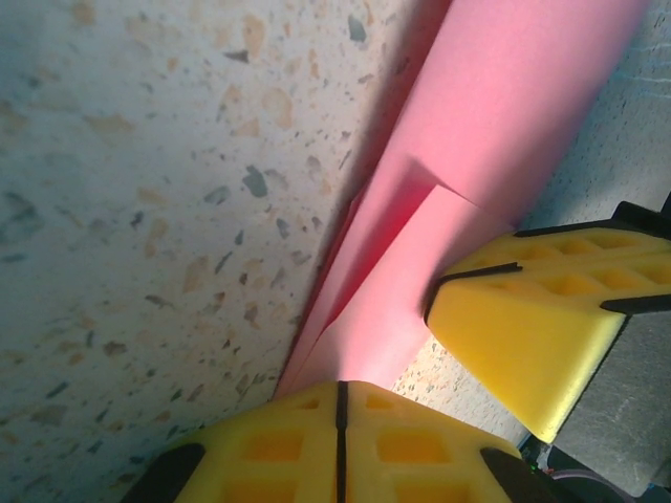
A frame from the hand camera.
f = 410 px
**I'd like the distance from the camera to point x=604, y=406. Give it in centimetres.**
It's about 9.0 cm away.

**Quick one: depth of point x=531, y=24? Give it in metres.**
Estimated at 0.092 m.

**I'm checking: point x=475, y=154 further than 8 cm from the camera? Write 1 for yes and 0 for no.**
1

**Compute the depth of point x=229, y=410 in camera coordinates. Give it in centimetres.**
Depth: 7.1 cm.

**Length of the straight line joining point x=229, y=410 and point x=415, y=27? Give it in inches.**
roughly 2.8 in

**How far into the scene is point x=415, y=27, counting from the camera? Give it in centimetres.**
About 6.7 cm.

